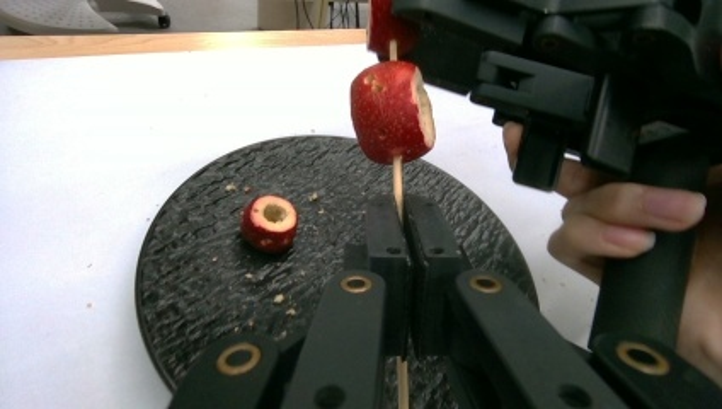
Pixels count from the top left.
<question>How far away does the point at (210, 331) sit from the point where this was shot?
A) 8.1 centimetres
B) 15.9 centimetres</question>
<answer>B</answer>
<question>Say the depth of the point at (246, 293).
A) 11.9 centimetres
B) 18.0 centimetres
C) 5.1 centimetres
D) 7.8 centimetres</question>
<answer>B</answer>
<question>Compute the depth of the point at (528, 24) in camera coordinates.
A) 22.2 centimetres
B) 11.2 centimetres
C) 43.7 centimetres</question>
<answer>B</answer>
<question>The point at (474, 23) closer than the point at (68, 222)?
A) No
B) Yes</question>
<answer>B</answer>
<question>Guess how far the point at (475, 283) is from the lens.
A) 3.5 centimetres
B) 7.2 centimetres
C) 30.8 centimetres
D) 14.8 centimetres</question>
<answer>B</answer>
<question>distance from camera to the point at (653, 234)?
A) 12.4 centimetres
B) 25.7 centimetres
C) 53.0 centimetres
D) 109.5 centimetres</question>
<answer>A</answer>
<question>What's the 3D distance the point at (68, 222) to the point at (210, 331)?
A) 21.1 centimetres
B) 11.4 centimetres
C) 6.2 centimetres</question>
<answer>B</answer>
